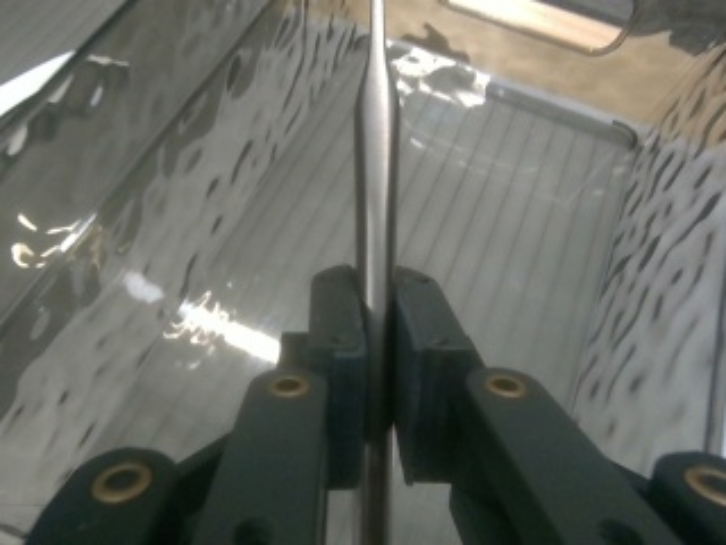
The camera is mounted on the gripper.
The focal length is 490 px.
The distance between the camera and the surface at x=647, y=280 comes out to 0.173 m.
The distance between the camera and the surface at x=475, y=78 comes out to 0.254 m.
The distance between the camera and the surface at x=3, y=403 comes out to 0.113 m.
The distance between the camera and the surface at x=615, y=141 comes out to 0.246 m.
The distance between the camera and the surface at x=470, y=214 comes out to 0.220 m.
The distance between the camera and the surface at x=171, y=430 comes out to 0.169 m.
